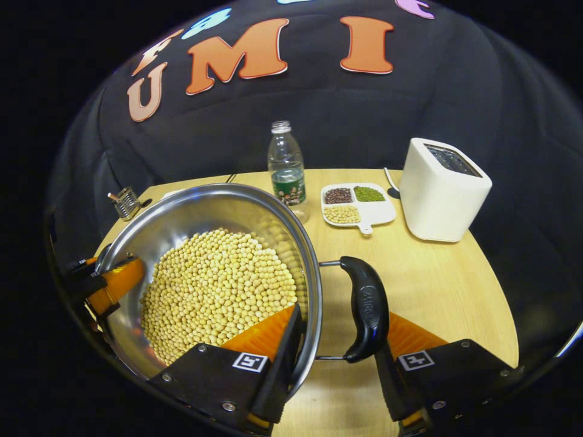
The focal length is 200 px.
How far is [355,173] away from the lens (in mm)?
537

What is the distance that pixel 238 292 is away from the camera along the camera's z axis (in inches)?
6.72

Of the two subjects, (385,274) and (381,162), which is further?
(381,162)

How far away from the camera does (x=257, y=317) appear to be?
0.152 metres

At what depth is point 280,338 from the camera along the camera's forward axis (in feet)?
0.295

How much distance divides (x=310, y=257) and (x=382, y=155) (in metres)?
0.570

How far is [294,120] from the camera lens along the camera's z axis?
51.3cm

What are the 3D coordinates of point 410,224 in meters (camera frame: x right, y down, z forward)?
(0.213, 0.011, 0.302)

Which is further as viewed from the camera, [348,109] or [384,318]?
[348,109]

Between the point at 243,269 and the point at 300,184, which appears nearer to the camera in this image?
the point at 243,269

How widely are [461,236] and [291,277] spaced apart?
0.319 m

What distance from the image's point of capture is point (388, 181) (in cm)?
48.3

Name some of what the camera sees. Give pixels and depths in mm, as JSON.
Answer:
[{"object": "white toaster", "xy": [441, 188], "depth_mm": 219}, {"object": "pot", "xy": [214, 206], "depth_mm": 220}, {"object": "plastic bottle", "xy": [286, 170], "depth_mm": 298}]

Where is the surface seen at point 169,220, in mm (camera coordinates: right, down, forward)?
(-162, 2, 219)

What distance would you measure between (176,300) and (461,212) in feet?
1.384

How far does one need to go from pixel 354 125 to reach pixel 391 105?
0.445 feet

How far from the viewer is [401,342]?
0.069 metres

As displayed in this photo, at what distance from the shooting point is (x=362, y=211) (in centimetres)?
36.3
